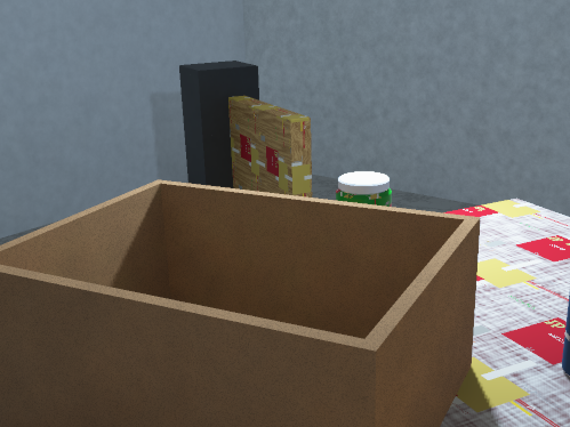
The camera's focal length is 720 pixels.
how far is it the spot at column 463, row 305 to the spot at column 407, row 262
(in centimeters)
8cm or so.

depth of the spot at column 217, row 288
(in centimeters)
Around 89cm.

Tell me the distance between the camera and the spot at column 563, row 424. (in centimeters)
Roughly 67cm from the viewpoint.

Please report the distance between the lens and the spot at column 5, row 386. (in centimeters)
Its depth is about 67cm.

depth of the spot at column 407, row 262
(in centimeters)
Somewhere near 76cm.

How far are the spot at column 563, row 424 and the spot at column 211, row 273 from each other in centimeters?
Looks like 43cm.

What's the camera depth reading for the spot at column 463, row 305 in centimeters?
I'd estimate 70cm.

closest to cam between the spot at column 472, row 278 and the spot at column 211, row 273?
That would be the spot at column 472, row 278.

